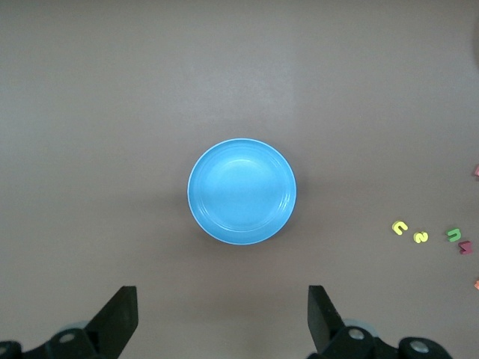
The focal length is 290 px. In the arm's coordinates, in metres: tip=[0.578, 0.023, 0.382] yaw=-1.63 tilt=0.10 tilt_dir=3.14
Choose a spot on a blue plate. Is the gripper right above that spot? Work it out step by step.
Blue plate: at (242, 183)
Spot straight below the gripper: (235, 177)
Gap right in the image ≈ 0.013 m
Gap up in the image ≈ -0.011 m
Image right, in the arm's axes = (cos(yaw), sin(yaw)) = (cos(-1.63), sin(-1.63)) = (-0.059, -0.998)
Image up, in the arm's axes = (-sin(yaw), cos(yaw)) = (0.998, -0.059)
Move = gap right * image right + gap up * image up = 0.013 * (-0.059, -0.998) + (-0.011) * (0.998, -0.059) = (-0.012, -0.012) m
Target = tip + move = (0.578, 0.023) + (-0.012, -0.012) = (0.566, 0.011) m
Distance to move = sqrt((-0.012)^2 + (-0.012)^2) = 0.017 m
Lined up (within 0.02 m)? 0.017 < 0.02, so yes
